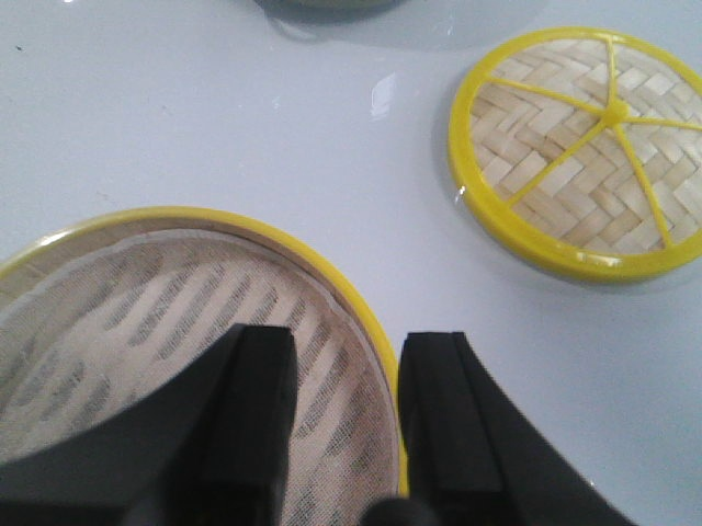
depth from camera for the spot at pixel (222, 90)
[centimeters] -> Estimated at 45.0 cm.
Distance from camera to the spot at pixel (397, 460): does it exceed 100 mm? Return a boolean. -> True
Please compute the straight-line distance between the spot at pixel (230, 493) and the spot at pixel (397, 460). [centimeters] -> Approximately 18.7 cm.
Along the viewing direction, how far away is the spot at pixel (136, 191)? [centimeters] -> Depth: 40.9 cm.
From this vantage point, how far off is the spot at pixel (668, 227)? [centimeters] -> About 37.9 cm from the camera.
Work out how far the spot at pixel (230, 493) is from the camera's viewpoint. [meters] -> It's roughly 0.073 m from the lens.
